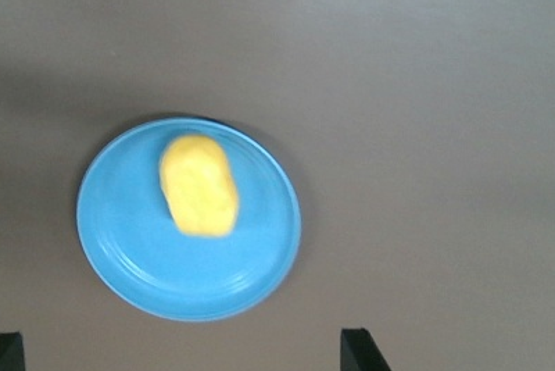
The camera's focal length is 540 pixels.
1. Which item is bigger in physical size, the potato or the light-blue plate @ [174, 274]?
The light-blue plate
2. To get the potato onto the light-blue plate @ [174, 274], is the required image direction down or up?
Down
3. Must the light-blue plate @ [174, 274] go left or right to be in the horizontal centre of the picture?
Right
